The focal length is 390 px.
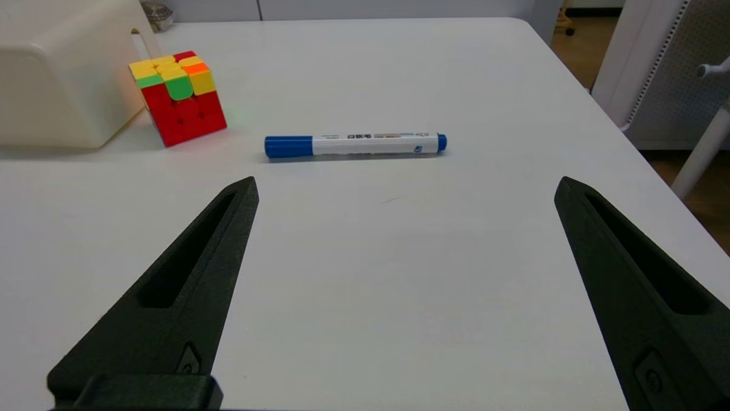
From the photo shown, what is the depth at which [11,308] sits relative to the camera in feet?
0.899

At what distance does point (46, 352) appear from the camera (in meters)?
0.252

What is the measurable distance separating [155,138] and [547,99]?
42.1 centimetres

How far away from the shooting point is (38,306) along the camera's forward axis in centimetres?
27.4

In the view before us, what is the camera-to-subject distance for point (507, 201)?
32.4 centimetres

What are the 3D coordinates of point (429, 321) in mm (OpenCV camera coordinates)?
(43, 76, 255)

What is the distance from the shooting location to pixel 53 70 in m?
0.317

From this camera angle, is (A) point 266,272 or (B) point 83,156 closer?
(A) point 266,272

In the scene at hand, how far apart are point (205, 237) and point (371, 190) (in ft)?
0.797

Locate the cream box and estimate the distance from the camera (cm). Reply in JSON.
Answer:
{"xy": [57, 77], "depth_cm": 32.2}

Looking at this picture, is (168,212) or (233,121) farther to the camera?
(233,121)

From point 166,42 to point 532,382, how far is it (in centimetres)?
62.1

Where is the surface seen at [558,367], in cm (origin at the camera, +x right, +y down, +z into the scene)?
(11.7, 9.8, 23.3)

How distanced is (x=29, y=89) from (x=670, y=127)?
1641 millimetres

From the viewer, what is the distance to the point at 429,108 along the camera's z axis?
0.422 metres

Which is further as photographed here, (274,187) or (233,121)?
(233,121)

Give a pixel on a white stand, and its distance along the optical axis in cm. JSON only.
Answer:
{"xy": [712, 141], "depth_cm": 100.2}

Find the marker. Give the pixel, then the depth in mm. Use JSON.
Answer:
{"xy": [354, 144], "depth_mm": 360}

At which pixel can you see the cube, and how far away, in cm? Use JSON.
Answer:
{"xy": [178, 97], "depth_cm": 36.2}

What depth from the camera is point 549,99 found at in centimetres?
42.7

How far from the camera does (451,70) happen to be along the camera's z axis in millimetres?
477
